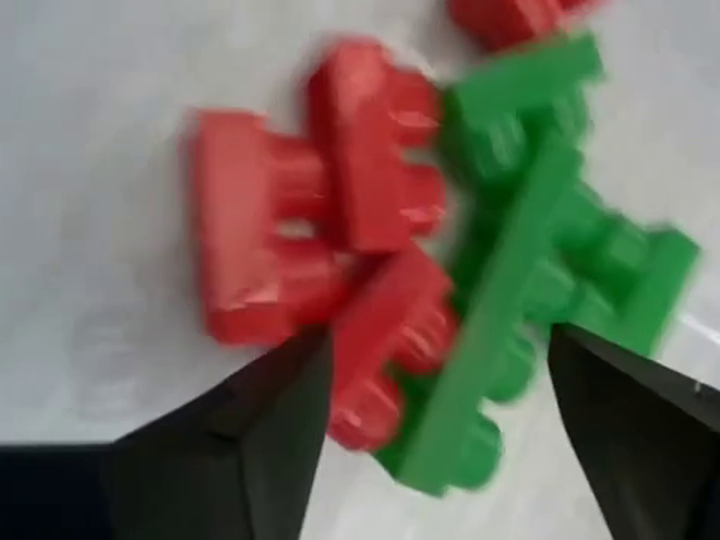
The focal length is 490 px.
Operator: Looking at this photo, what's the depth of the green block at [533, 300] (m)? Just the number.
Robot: 0.161
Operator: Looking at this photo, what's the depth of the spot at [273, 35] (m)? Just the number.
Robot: 0.171
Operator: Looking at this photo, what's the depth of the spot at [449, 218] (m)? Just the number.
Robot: 0.182
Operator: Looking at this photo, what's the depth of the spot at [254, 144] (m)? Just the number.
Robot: 0.138
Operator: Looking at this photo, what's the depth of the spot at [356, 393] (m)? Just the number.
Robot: 0.143
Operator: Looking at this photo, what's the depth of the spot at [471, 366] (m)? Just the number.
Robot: 0.153
